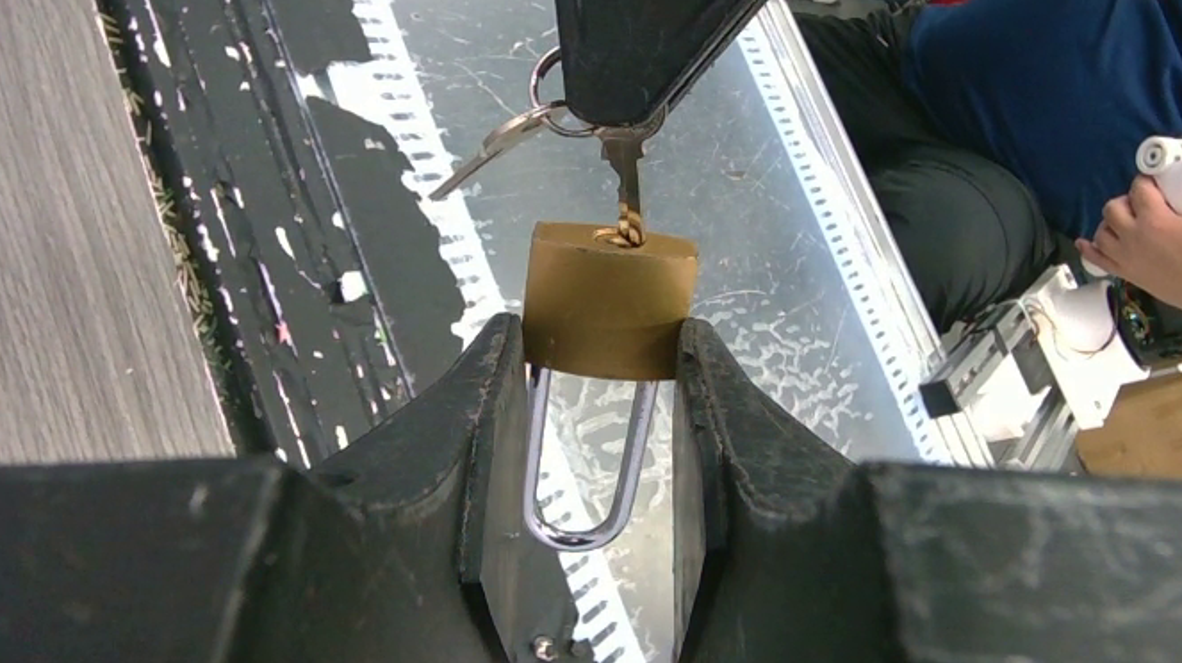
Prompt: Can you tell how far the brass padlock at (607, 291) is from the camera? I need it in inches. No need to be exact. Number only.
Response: 5

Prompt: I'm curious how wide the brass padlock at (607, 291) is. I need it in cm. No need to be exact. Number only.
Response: 3

